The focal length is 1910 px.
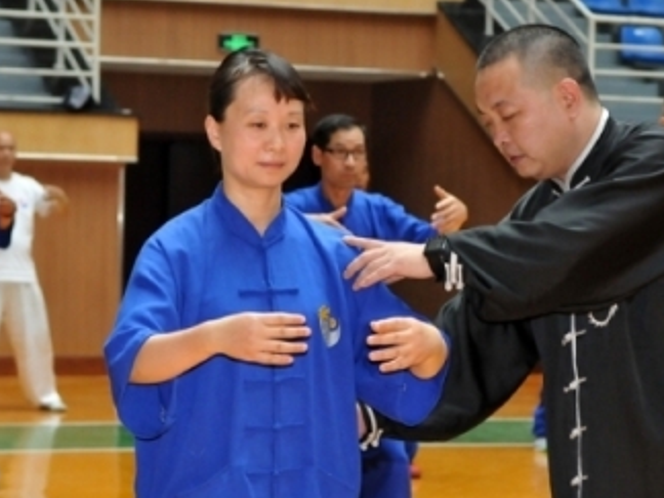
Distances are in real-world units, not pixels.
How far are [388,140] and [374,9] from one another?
2.27 m

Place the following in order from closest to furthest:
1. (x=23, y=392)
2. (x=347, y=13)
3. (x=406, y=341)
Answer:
(x=406, y=341) → (x=23, y=392) → (x=347, y=13)

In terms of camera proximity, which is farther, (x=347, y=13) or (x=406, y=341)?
(x=347, y=13)

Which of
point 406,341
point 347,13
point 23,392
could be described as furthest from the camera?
point 347,13

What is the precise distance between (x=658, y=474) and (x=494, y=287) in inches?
22.4

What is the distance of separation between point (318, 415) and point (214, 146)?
634 millimetres

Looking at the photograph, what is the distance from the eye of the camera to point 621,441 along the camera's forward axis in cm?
420

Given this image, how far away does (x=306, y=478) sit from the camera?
3.98m

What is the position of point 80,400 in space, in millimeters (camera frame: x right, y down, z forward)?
(-1987, 1203, 15290)

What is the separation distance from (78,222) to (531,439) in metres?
5.09

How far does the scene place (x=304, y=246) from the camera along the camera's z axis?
4.14 metres

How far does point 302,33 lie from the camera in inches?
730

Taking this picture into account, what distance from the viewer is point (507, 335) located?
14.6 feet

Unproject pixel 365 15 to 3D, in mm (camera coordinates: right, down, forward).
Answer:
(332, -2286, 18738)

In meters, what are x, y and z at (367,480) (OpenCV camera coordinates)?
(0.15, 0.98, 8.09)

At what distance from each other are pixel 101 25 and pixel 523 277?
46.6ft

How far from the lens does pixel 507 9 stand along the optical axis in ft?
60.4

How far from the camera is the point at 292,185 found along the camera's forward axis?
71.3 ft

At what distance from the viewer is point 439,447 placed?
13225 mm

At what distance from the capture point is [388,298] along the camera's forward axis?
4.19 metres

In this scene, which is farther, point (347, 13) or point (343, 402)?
point (347, 13)

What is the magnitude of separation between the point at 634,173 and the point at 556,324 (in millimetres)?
398
